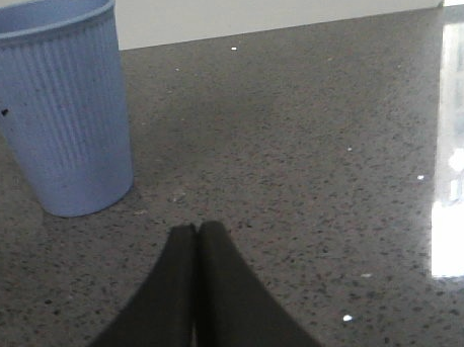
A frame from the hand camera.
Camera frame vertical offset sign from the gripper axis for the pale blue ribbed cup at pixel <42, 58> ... up
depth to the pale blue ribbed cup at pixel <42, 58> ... 23 centimeters
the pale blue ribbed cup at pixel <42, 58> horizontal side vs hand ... left
